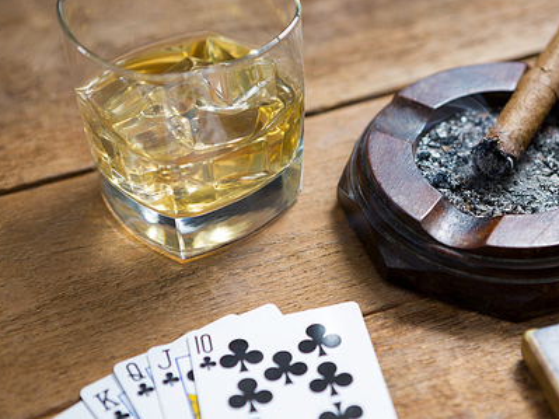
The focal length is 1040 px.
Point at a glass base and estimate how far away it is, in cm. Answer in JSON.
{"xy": [209, 222], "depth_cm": 42.6}
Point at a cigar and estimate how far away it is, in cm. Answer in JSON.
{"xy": [538, 90], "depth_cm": 44.3}
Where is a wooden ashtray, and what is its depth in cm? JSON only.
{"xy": [506, 243], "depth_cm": 39.3}
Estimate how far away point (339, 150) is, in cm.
48.6
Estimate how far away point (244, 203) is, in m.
0.431
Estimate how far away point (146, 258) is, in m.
0.436
